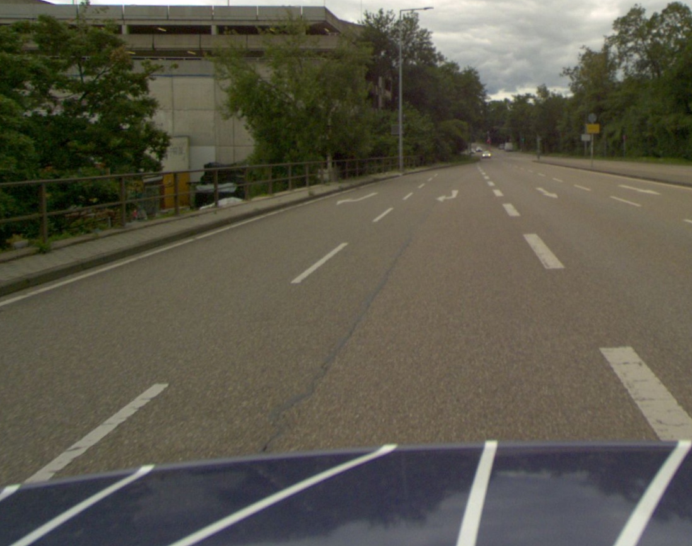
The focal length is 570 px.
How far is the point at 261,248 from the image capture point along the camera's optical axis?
36.7 ft

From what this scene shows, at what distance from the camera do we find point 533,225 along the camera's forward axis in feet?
37.6

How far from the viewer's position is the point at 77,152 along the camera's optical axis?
48.5 feet

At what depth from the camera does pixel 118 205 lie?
42.1ft

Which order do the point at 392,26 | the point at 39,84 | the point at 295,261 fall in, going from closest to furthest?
the point at 295,261 → the point at 39,84 → the point at 392,26

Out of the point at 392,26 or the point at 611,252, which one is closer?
the point at 611,252

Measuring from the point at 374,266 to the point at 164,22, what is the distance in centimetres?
5357

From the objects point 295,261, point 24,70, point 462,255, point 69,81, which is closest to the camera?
point 462,255

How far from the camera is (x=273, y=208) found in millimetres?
17274

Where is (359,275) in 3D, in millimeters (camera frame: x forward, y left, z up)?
(8192, -269, -29)

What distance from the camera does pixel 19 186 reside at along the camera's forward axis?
37.9 feet

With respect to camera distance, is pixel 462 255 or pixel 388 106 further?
pixel 388 106

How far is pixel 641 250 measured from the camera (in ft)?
26.6

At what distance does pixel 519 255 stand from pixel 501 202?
354 inches

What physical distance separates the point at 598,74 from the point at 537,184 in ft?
185

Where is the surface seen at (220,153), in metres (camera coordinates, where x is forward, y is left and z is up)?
(48.27, 9.29, 9.53)

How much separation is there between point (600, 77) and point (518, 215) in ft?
220

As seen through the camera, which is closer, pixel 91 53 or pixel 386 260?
pixel 386 260

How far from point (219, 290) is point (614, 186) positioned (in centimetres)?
1731

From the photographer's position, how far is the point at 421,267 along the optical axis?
8455 mm

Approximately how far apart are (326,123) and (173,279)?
23133 mm

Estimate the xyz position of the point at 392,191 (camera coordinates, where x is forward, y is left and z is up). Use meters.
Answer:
(23.60, -2.00, 3.26)

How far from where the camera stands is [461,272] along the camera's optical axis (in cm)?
780
